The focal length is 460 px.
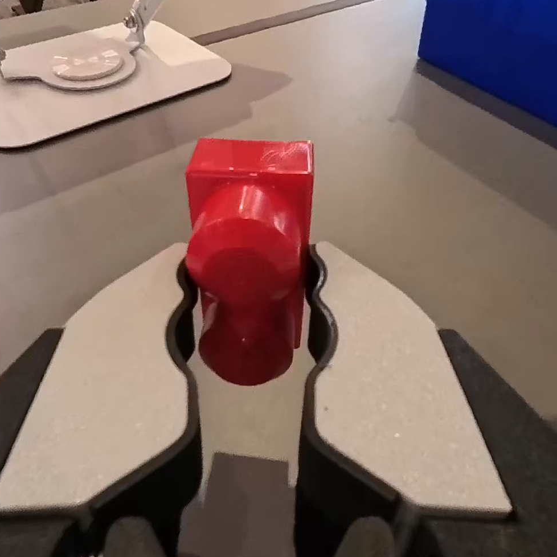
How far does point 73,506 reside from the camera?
0.197ft

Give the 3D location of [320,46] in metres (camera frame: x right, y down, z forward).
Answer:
(0.041, -0.240, 0.480)

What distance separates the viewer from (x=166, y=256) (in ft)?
0.381

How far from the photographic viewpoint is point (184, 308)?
0.098 metres

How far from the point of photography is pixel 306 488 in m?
0.077

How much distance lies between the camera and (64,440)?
2.70 inches

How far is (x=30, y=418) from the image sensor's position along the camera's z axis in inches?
2.82

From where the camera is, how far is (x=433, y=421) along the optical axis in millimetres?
75

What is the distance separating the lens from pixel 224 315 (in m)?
0.116

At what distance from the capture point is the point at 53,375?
80mm
